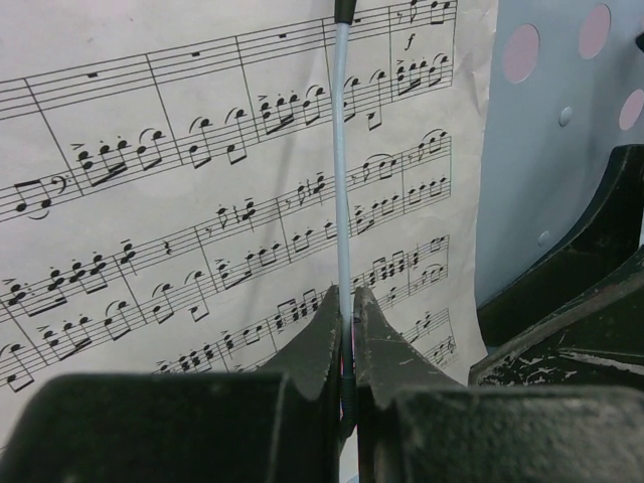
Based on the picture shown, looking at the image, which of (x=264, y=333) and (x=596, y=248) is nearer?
(x=264, y=333)

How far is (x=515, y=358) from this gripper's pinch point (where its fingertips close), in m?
0.066

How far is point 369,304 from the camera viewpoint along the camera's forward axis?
0.123 meters

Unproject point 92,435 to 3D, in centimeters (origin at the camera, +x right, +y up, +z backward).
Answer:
(-1.7, -1.4, -3.2)

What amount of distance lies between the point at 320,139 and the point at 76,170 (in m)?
0.063

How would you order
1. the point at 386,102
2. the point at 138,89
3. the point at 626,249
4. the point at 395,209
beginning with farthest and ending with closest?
1. the point at 626,249
2. the point at 395,209
3. the point at 386,102
4. the point at 138,89

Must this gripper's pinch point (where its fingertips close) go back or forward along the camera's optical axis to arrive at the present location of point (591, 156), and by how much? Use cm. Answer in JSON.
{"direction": "forward", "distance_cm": 5.5}

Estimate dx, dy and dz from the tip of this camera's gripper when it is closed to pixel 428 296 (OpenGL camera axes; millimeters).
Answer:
(35, -4, -32)

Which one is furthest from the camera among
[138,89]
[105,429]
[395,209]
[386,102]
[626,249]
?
[626,249]

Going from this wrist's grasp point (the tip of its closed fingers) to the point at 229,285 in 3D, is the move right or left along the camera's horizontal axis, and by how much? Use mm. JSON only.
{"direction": "left", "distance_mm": 38}

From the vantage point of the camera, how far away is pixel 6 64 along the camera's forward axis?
8.8 centimetres

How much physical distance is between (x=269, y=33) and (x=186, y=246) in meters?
0.060

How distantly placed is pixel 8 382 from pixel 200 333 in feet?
0.159

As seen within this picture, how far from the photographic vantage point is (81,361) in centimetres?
12.3

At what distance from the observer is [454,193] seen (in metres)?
0.166

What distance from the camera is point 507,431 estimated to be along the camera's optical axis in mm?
31

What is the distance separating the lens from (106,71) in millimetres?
96

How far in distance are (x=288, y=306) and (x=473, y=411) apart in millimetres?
120

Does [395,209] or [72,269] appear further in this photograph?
[395,209]

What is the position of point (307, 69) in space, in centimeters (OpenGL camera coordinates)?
(-0.4, 4.6, -11.7)

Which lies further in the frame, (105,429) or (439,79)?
(439,79)

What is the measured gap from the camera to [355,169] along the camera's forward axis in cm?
14.0

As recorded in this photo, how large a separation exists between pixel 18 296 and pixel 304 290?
0.259ft

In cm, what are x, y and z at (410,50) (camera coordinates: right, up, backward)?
(2.7, 5.7, -12.9)

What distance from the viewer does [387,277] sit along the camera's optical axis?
166mm

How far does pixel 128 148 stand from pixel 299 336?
0.197 feet

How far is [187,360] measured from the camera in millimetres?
138
